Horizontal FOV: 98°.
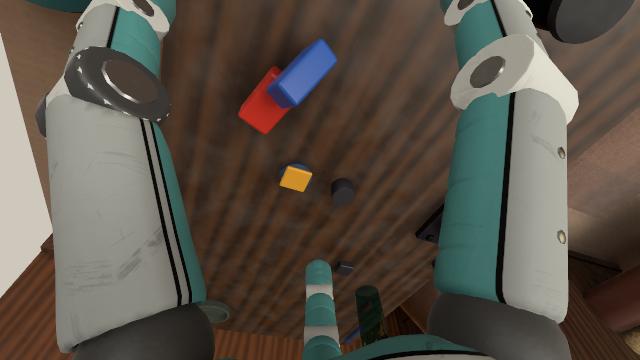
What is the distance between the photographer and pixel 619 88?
14.38 inches

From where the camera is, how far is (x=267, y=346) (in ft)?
5.589

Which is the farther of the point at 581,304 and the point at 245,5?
the point at 581,304

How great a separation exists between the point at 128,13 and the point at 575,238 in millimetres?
2607

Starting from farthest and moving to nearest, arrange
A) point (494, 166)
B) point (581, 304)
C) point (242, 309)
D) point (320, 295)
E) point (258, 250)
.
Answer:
point (581, 304)
point (242, 309)
point (258, 250)
point (320, 295)
point (494, 166)

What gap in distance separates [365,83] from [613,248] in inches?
106.45

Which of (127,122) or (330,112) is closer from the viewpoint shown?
(127,122)

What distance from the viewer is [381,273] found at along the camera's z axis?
627 millimetres

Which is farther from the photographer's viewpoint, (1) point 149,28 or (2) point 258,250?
(2) point 258,250

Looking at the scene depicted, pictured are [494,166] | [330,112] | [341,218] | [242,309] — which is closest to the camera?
[494,166]

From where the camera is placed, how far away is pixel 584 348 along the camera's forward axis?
51.28 inches

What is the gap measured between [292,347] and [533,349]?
201.5 centimetres

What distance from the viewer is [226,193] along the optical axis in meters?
0.456

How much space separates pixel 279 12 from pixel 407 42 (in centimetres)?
14.6

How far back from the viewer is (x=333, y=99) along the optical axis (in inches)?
14.15

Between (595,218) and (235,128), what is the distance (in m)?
2.359

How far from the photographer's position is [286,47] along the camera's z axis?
318 millimetres

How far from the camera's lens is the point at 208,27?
0.302 m

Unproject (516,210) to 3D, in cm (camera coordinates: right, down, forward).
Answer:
(3.0, 0.5, 4.3)

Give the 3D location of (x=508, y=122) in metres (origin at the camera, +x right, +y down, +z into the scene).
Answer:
(0.034, -0.010, 0.050)

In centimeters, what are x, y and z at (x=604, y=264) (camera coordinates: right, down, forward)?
(208.5, 61.9, 204.7)

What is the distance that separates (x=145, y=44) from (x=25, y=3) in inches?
55.41

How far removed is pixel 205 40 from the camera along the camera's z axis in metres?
0.310
